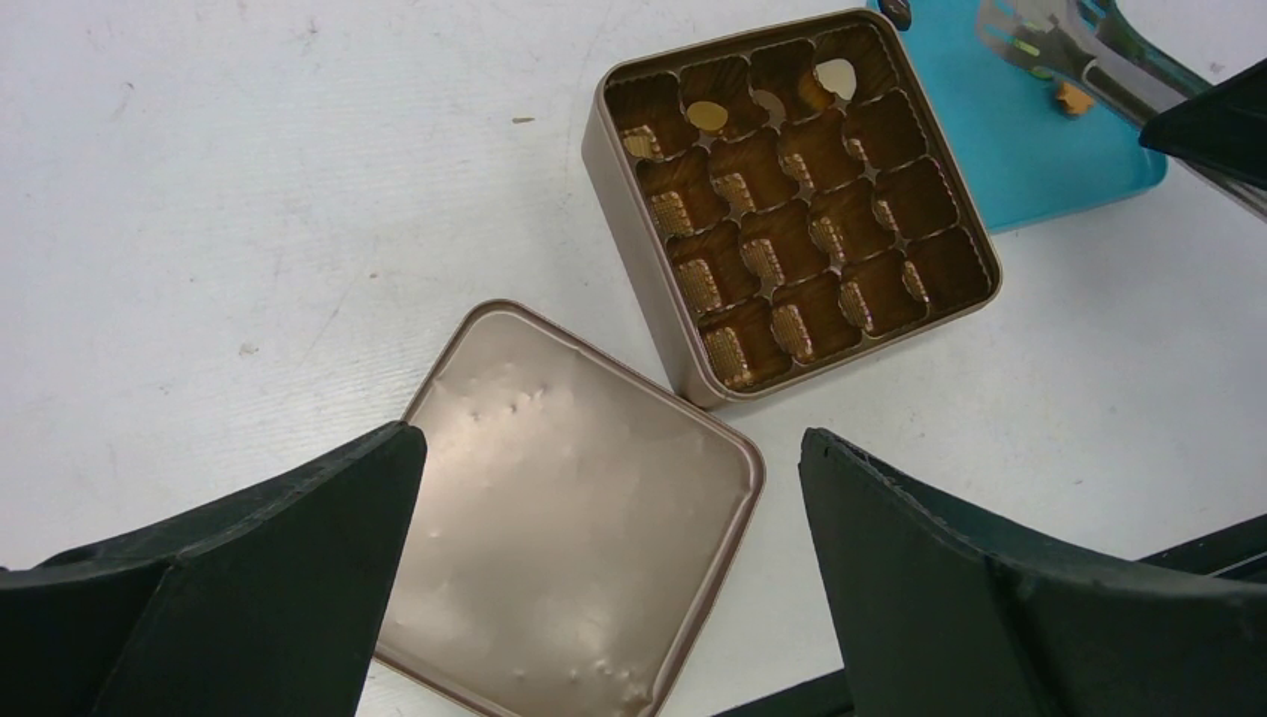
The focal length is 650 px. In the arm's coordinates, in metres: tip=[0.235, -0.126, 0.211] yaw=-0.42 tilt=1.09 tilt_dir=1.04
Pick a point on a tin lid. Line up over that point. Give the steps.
Tin lid: at (587, 496)
Going straight down, the gripper lands at: (543, 469)
Offset right in the picture ~ 0.024 m
Offset up in the picture ~ -0.013 m
Picture right, in the arm's axes = (cos(yaw), sin(yaw)) = (cos(-0.42), sin(-0.42)) = (0.913, -0.408)
Picture up, in the arm's axes = (-sin(yaw), cos(yaw)) = (0.408, 0.913)
Move = offset right * picture right + offset up * picture up = 0.024 * (0.913, -0.408) + (-0.013) * (0.408, 0.913) = (0.017, -0.022) m
Goal = tip + move = (0.235, -0.126) + (0.017, -0.022) = (0.252, -0.148) m
Length of the move = sqrt(0.017**2 + (-0.022)**2) = 0.028 m
Already lined up (within 0.02 m)? 0.028 >= 0.02, so no
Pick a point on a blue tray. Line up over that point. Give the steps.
Blue tray: at (1049, 165)
Going straight down, the gripper lands at: (543, 469)
Offset right in the picture ~ 0.337 m
Offset up in the picture ~ 0.211 m
Picture right, in the arm's axes = (cos(yaw), sin(yaw)) = (cos(-0.42), sin(-0.42)) = (0.913, -0.408)
Picture up, in the arm's axes = (-sin(yaw), cos(yaw)) = (0.408, 0.913)
Move = offset right * picture right + offset up * picture up = 0.337 * (0.913, -0.408) + 0.211 * (0.408, 0.913) = (0.394, 0.055) m
Goal = tip + move = (0.235, -0.126) + (0.394, 0.055) = (0.629, -0.071) m
Length of the move = sqrt(0.394**2 + 0.055**2) = 0.398 m
Already lined up (within 0.02 m)? 0.398 >= 0.02, so no
